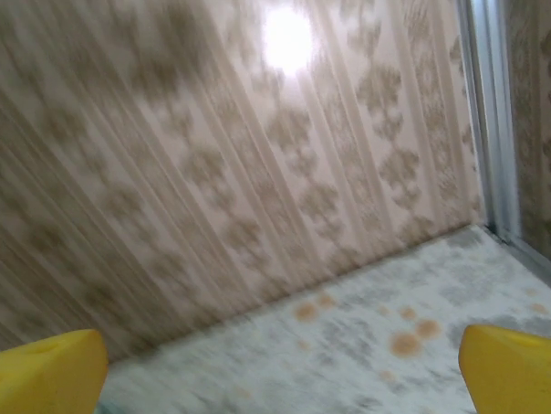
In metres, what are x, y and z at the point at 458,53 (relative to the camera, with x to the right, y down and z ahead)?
(0.261, -0.218, 0.502)

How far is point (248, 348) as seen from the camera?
1.996 feet

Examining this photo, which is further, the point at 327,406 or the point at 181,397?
the point at 181,397

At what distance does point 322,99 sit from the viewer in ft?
1.678

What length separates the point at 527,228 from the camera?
0.585m

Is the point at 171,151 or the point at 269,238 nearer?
the point at 171,151

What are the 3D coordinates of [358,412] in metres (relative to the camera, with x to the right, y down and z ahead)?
(0.107, 0.264, 0.451)

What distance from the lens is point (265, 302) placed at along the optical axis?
0.680m

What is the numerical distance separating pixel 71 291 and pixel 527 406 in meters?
0.692

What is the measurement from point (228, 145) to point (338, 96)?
6.91 inches

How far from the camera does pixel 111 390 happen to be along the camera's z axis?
2.155 ft

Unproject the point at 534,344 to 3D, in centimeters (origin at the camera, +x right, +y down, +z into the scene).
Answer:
(5.7, 3.0, 7.7)

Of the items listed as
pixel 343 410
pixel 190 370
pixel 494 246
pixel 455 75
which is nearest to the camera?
pixel 343 410

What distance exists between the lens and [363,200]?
1.967 ft

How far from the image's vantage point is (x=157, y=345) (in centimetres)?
70.1

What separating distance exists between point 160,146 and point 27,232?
0.850 ft

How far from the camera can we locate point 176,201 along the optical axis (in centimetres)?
56.1

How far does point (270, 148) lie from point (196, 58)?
0.525 feet

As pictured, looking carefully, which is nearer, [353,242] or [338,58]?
[338,58]

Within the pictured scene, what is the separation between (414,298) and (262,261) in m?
0.259

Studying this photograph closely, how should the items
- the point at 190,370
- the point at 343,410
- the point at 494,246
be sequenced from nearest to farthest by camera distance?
the point at 343,410 < the point at 494,246 < the point at 190,370

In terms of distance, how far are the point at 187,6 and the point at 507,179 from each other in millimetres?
539

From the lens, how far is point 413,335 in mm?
506
